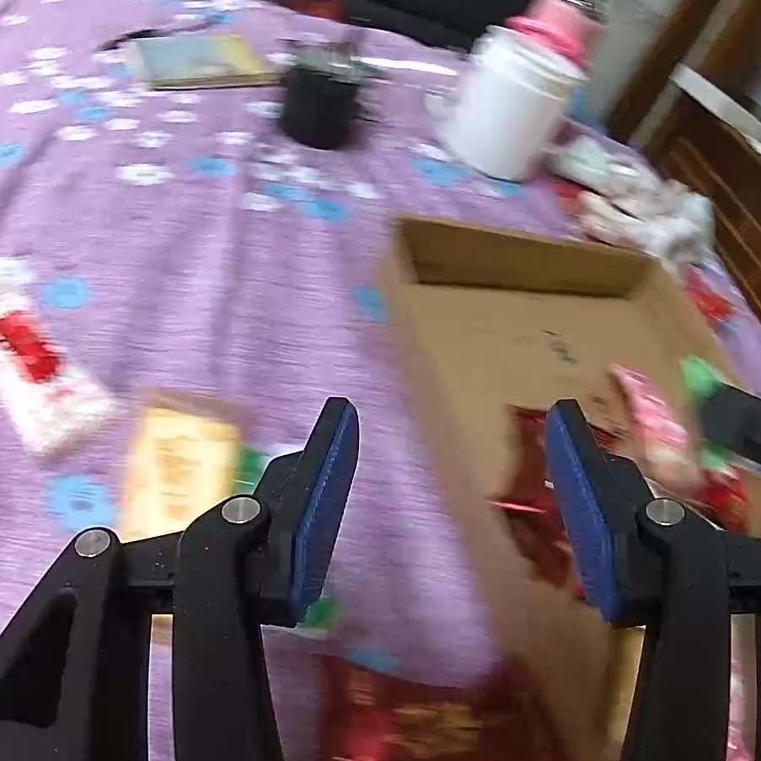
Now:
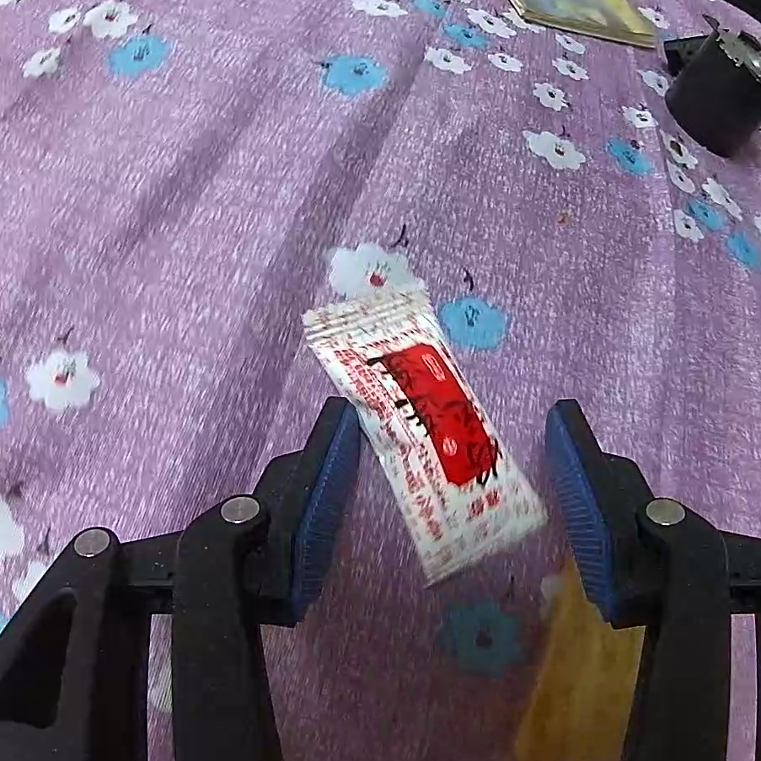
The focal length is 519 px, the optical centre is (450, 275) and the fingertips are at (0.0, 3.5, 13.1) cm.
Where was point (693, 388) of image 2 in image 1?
[256, 312]
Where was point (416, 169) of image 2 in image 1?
[35, 207]
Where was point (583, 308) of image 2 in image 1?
[151, 271]
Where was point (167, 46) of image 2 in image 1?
out of view
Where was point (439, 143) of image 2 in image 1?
[53, 188]
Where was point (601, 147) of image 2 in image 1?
[186, 164]
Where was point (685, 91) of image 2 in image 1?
[289, 108]
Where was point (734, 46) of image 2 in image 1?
[309, 56]
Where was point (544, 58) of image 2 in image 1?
[158, 114]
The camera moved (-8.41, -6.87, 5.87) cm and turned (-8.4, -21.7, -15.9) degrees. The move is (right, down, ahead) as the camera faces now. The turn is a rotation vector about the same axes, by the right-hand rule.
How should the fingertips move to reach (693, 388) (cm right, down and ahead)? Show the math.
In image 1: (256, 312)
Lens distortion: too large to triangulate
Depth ≈ 16.7 cm
Right of the camera ≈ 8.6 cm
Down from the camera ≈ 4.0 cm
From the fingertips = (right, down, depth) - fingertips = (8.6, 4.0, 16.7) - (0.0, 3.5, 13.1) = (8.6, 0.5, 3.6) cm
Would closing now pinch that exact spot? no
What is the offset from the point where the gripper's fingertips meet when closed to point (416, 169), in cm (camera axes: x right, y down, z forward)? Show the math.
In image 1: (35, 207)
Lens distortion: too large to triangulate
Depth ≈ 17.3 cm
Right of the camera = (x - centre x) * depth / focal length = (416 - 450) * 17.3 / 519 = -1.1 cm
Down from the camera = (y - centre y) * depth / focal length = (169 - 275) * 17.3 / 519 = -3.5 cm
From the fingertips = (right, down, depth) - fingertips = (-1.1, -3.5, 17.3) - (0.0, 3.5, 13.1) = (-1.1, -7.0, 4.2) cm
Would closing now pinch that exact spot? no
